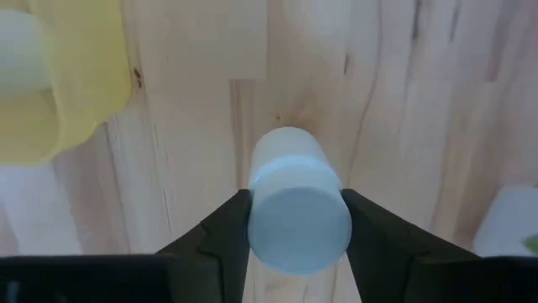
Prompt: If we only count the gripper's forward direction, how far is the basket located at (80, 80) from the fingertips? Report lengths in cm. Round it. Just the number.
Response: 1

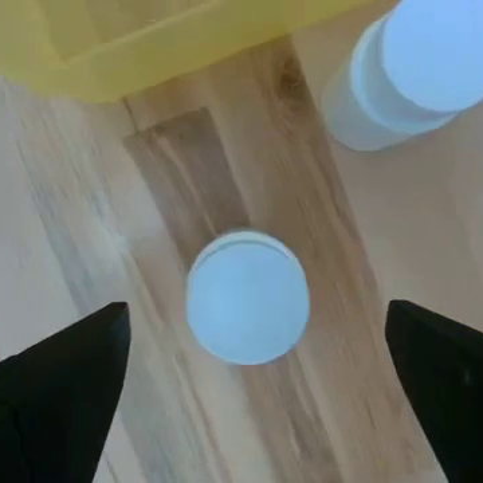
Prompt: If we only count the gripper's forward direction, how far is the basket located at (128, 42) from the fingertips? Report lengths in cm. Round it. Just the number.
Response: 4

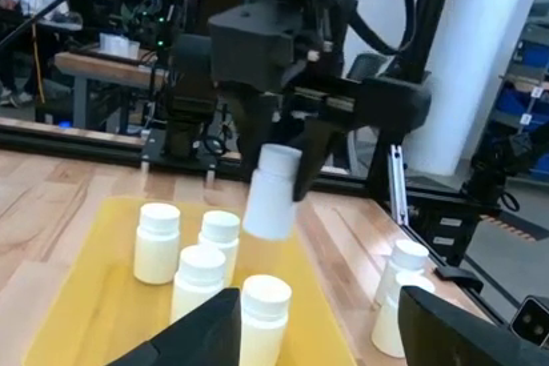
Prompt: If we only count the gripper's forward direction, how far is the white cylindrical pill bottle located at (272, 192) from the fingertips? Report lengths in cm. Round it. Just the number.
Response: 22

